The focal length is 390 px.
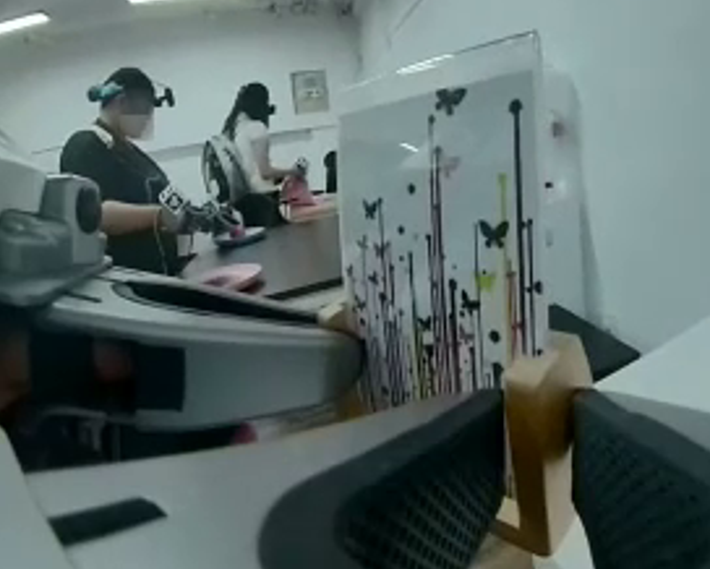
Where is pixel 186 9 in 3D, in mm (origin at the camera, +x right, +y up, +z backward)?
(-2351, 3121, -4406)

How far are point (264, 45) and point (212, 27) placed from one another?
27.30 inches

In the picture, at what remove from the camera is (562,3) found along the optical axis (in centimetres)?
99.3

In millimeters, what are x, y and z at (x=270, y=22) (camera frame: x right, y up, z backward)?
(-1321, 3169, -4622)

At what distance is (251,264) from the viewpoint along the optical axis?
1345 millimetres

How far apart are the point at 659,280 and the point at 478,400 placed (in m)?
1.181

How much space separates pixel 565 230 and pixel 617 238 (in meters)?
0.202

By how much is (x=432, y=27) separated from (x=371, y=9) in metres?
1.999

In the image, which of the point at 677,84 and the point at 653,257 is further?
the point at 653,257

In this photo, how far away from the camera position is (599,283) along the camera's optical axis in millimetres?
1240

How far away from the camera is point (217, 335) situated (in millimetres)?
131

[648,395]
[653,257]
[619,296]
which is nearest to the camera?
[648,395]

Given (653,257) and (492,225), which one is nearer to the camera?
(492,225)

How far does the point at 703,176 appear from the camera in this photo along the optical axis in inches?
26.50

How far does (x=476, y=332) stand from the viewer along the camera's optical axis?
110 millimetres

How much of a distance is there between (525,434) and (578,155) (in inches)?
53.25

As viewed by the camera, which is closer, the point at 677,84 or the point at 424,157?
the point at 424,157

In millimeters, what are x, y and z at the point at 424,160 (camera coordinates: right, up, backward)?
(19, 36, -111)

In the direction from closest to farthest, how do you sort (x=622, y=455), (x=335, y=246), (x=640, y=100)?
1. (x=622, y=455)
2. (x=640, y=100)
3. (x=335, y=246)

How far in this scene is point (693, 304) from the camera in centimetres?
82.5

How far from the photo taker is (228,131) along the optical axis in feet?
8.087

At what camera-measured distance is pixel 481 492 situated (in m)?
0.100

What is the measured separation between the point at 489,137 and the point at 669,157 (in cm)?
105.8
